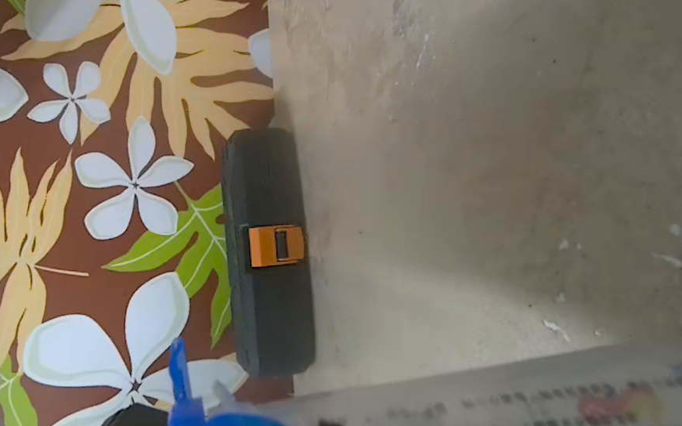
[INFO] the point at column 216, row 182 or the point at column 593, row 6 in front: The point at column 593, row 6.
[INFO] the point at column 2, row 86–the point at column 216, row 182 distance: 29.0 cm.
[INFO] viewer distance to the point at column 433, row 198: 31.0 cm.
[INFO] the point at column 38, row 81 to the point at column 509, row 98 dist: 58.7 cm.
